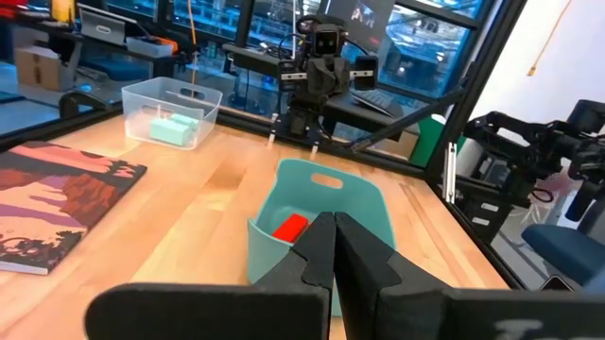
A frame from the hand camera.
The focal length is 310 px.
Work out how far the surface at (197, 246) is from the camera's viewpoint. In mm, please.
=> 347 mm
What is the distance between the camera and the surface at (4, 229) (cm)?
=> 28.3 cm
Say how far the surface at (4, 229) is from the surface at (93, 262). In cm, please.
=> 8.7 cm
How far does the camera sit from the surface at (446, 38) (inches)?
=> 133.7 in
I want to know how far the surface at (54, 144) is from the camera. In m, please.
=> 0.436 m
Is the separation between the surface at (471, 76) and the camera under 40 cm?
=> No
